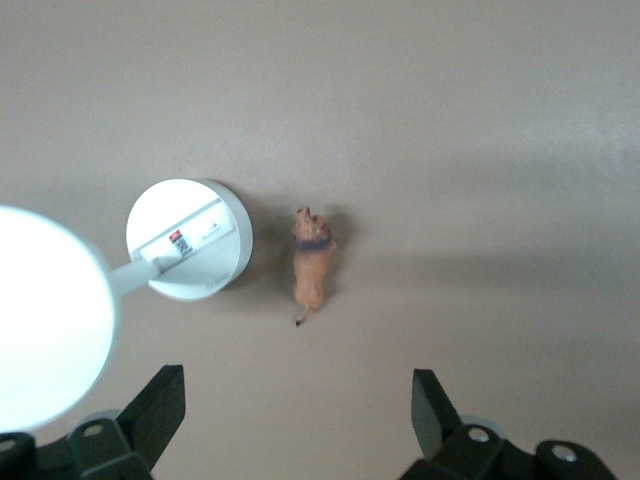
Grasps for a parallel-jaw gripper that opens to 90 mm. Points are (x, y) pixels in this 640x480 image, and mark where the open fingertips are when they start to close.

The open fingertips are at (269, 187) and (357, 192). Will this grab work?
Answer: No

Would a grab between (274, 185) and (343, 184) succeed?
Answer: No

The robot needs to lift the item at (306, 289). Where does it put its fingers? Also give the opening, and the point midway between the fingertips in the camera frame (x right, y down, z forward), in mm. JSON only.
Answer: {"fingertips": [[284, 255], [342, 262]], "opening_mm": 52, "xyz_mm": [-9, 13, 346]}

